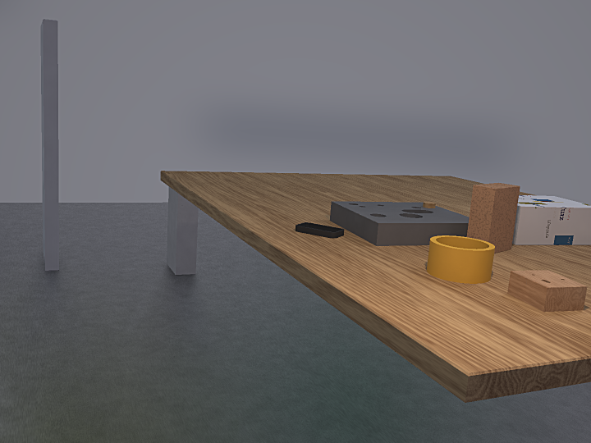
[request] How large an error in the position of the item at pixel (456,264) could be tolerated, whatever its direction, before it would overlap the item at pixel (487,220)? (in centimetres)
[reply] Roughly 11 cm
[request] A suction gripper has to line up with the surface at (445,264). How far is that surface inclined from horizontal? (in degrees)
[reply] Roughly 90°
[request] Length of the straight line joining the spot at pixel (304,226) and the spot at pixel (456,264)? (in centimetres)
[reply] Roughly 36 cm
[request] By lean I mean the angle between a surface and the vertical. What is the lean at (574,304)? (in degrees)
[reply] Roughly 0°
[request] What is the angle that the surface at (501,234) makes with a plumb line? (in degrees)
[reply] Roughly 0°
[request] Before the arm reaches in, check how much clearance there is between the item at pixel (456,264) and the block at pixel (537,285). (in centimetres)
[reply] Roughly 5 cm
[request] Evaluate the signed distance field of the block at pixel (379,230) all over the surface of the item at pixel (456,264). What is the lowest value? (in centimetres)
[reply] Roughly 13 cm
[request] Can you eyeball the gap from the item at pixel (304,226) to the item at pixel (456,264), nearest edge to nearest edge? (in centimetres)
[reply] Roughly 21 cm
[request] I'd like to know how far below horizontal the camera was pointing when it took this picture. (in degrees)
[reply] Roughly 11°
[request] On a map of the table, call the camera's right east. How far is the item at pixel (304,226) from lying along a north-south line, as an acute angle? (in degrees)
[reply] Roughly 60°
